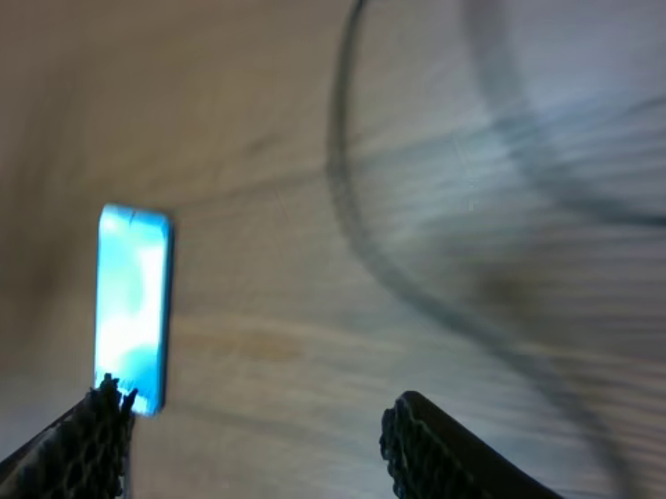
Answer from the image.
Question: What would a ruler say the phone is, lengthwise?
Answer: I'd put the phone at 0.149 m.

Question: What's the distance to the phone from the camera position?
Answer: That's 0.352 m.

